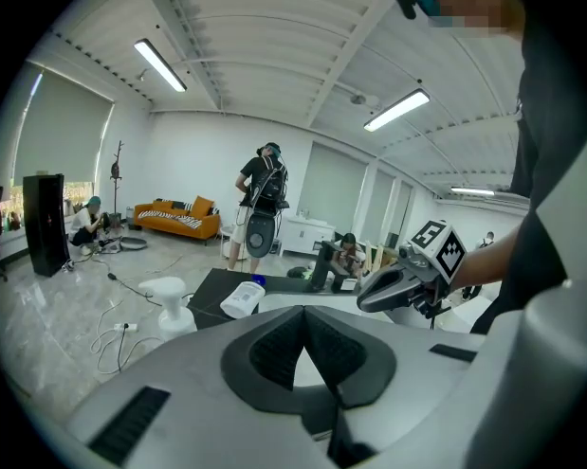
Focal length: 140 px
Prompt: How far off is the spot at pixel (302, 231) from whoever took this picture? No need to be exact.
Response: Approx. 286 centimeters.

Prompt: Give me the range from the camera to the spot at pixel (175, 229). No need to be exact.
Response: Approx. 224 centimeters.

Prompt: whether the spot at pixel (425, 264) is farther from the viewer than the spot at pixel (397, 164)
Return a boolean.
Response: False

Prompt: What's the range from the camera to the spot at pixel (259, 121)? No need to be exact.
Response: Approx. 264 centimeters.

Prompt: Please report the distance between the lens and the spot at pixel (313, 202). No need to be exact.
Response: Approx. 328 centimeters.

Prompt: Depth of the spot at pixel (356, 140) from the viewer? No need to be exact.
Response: Approx. 282 centimeters.

